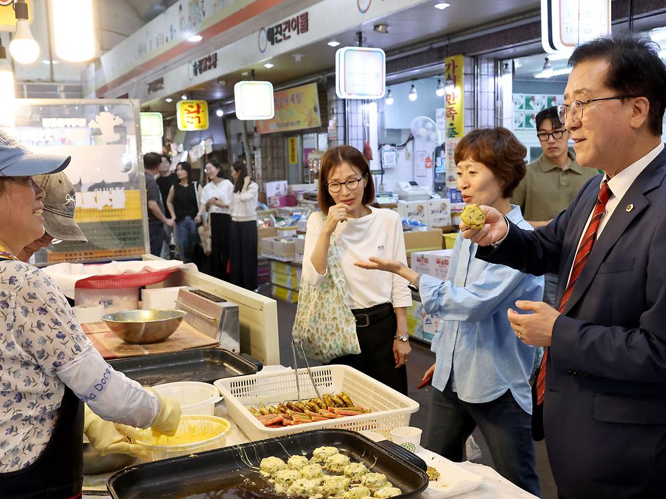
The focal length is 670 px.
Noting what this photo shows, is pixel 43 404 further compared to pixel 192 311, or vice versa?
pixel 192 311

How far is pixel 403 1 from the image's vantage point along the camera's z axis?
7673 millimetres

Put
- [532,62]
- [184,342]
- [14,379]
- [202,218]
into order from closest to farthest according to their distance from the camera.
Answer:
[14,379]
[184,342]
[202,218]
[532,62]

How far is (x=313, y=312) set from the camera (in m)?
3.10

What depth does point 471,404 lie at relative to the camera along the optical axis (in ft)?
8.04

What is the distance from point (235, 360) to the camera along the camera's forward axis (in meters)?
2.69

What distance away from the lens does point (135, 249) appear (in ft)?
15.2

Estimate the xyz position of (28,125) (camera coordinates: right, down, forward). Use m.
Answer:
(-1.88, -0.77, 4.24)

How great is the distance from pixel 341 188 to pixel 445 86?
7.21m

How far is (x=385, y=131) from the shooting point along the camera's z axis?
17165 millimetres

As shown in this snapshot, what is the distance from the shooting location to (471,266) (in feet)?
8.17

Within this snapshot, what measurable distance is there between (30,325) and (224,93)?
15.3m

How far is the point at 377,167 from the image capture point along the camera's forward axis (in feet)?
43.8

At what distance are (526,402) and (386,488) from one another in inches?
42.1

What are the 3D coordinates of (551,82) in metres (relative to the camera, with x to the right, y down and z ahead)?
(5.13, -3.92, 15.69)

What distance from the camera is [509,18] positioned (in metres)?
8.40

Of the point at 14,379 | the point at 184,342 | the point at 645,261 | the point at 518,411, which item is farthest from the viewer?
the point at 184,342

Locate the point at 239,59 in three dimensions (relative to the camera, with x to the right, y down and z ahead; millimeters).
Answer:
(-1648, -3339, 11939)

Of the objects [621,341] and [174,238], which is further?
[174,238]

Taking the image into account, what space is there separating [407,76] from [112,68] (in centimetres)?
1017

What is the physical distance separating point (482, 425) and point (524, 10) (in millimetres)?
6857

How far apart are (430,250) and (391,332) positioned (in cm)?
392

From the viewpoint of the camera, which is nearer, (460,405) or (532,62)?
(460,405)
